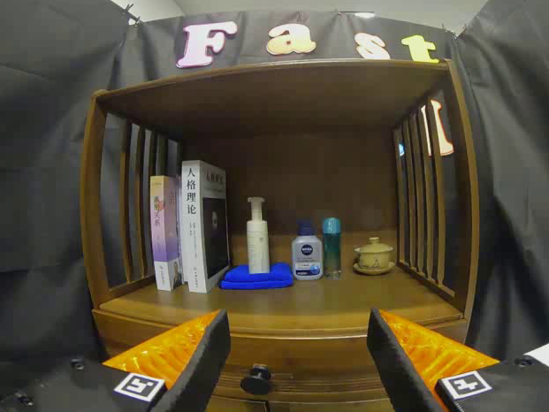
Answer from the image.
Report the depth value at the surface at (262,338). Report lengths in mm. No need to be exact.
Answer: 335 mm
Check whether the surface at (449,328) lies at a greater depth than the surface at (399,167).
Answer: No
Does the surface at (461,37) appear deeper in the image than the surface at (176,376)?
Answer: Yes
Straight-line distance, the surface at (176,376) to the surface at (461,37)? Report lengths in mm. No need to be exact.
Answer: 2076 mm
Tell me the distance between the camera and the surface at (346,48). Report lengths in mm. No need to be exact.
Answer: 1300 mm
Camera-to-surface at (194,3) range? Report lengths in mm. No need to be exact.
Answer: 2249 mm
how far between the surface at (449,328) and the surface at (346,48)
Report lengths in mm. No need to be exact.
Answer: 1539 mm
